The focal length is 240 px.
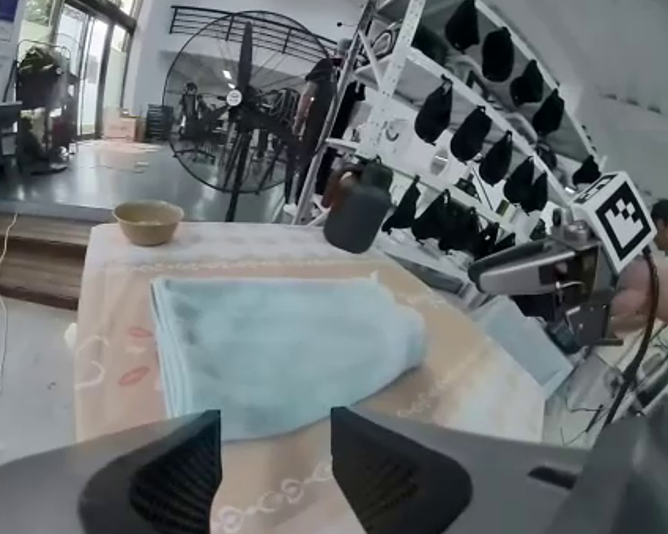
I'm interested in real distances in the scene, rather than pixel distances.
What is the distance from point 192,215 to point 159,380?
1706 mm

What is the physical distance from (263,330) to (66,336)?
1223mm

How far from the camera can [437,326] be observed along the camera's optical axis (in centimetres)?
46.8

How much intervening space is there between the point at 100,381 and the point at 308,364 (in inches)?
8.34

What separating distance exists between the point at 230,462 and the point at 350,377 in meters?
0.16

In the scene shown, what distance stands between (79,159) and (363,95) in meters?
3.33

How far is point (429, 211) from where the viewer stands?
3.774 feet

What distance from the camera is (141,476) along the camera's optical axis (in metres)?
0.04

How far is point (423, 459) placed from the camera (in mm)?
56

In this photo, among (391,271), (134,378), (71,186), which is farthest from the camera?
(71,186)

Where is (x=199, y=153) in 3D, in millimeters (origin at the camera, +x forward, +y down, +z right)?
(3364, -1955, -2117)

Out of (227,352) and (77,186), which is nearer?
(227,352)

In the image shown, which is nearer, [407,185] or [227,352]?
[227,352]

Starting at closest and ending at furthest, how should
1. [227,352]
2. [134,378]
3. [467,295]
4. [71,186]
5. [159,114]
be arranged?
[134,378], [227,352], [71,186], [467,295], [159,114]

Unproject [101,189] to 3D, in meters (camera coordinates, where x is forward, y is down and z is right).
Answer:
(1.362, -0.723, -1.865)

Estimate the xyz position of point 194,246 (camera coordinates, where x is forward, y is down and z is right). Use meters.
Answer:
(0.371, -0.041, -0.241)

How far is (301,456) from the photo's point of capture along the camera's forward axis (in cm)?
16.2

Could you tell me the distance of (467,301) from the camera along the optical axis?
98.85 inches

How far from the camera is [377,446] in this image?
74mm

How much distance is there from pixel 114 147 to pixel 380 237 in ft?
14.69

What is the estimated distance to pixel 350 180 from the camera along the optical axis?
22.28 inches

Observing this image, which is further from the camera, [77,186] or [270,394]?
[77,186]

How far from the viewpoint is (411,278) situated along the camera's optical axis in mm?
640
